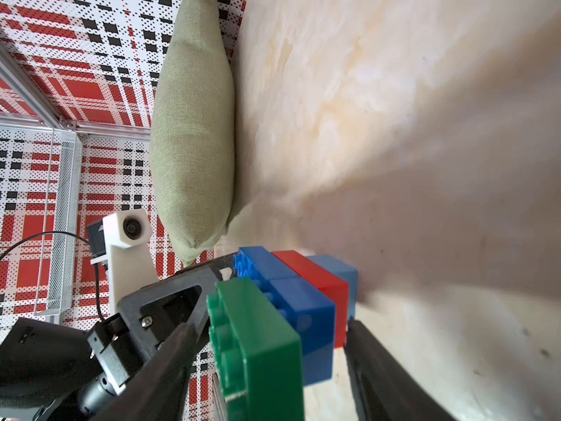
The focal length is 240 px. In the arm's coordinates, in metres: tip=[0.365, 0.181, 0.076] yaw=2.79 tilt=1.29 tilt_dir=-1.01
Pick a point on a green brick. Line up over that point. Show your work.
Green brick: pixel (256, 346)
Where the gripper would land: (398, 324)
Gap right in the image ≈ 0.029 m (as if seen from straight overhead; perspective puts the point's pixel left of the landing spot)
Gap up in the image ≈ 0.009 m (as if seen from straight overhead; perspective puts the point's pixel below the landing spot)
Image right, in the arm's axes = (cos(yaw), sin(yaw)) = (cos(2.79), sin(2.79)) = (-0.939, 0.344)
Image up, in the arm's axes = (-sin(yaw), cos(yaw)) = (-0.344, -0.939)
Move = gap right * image right + gap up * image up = 0.029 * (-0.939, 0.344) + 0.009 * (-0.344, -0.939) = (-0.030, 0.002) m
Goal = tip + move = (0.365, 0.181) + (-0.030, 0.002) = (0.335, 0.183) m
Distance to move = sqrt((-0.030)^2 + 0.002^2) = 0.030 m
Lined up to begin with (within 0.02 m)? 0.030 >= 0.02, so no
